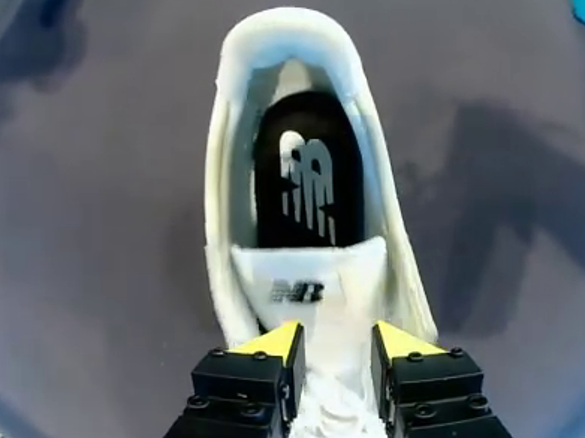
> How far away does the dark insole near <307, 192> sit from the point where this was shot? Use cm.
16.3 centimetres
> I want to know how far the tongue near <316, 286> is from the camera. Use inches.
4.3 inches
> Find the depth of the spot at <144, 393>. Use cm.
21.7 centimetres
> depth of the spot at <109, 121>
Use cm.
20.0 centimetres
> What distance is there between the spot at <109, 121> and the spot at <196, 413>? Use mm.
211 millimetres
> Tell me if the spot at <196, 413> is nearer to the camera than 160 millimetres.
yes
